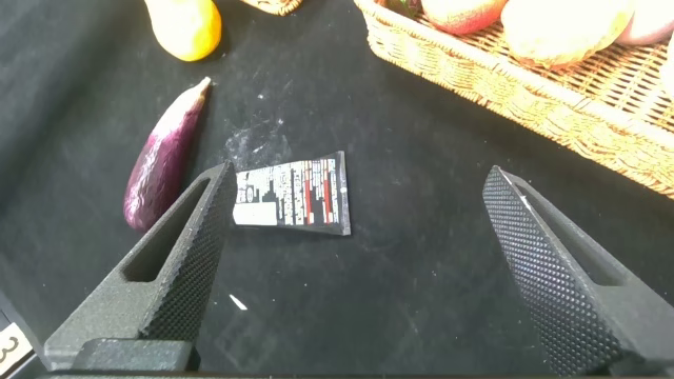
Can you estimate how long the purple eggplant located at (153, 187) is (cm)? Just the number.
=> 14.4
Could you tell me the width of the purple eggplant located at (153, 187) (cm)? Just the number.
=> 4.1
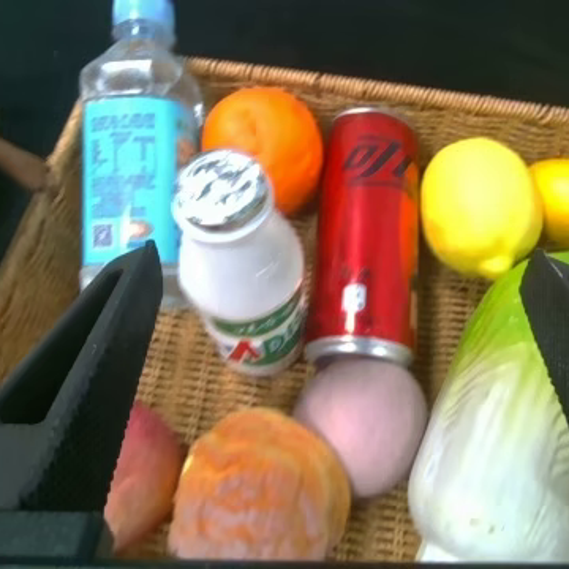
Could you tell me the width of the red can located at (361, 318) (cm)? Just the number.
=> 5.3
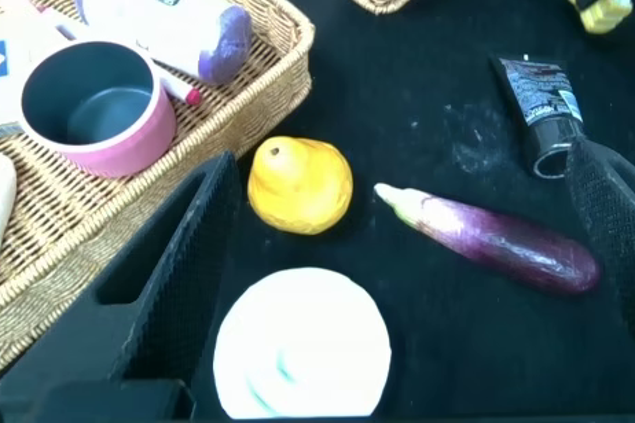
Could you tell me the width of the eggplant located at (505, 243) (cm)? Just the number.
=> 3.8
